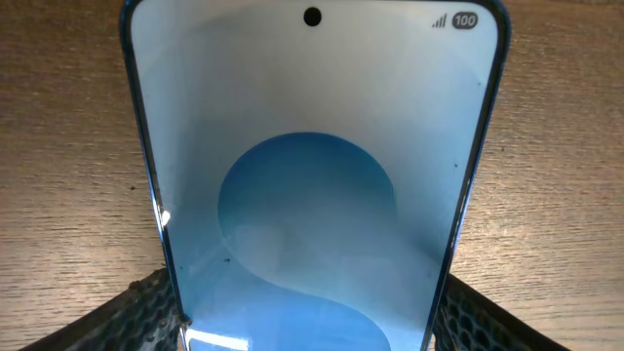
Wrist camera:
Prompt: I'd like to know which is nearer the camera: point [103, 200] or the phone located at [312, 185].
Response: the phone located at [312, 185]

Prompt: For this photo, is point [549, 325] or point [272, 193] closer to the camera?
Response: point [272, 193]

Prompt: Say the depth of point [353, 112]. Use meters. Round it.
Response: 0.07 m

